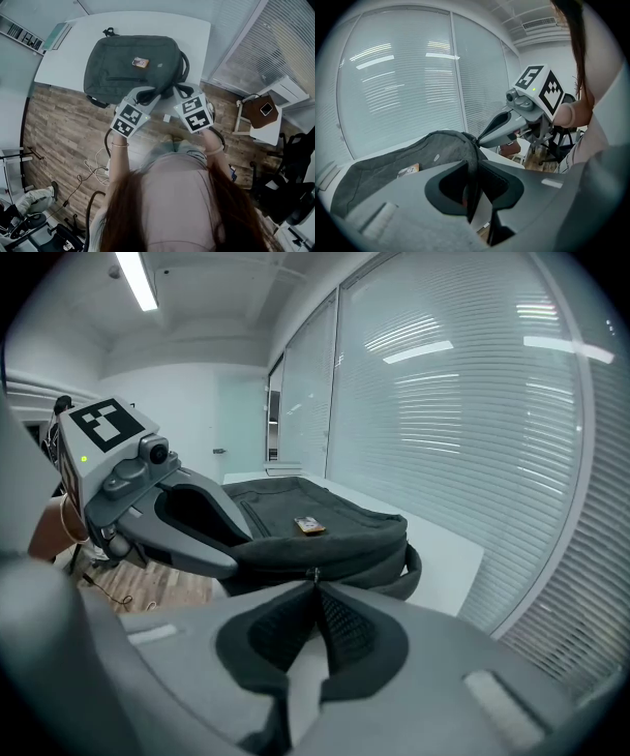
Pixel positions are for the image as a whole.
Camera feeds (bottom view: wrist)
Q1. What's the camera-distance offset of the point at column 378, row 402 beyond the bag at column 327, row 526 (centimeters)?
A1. 28.6 cm.

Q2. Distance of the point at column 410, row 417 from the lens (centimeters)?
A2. 48.2 cm.

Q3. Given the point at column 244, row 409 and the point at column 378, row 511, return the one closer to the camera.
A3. The point at column 378, row 511.

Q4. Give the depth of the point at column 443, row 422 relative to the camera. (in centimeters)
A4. 38.2 cm.

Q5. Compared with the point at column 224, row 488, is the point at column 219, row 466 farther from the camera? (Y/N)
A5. Y.

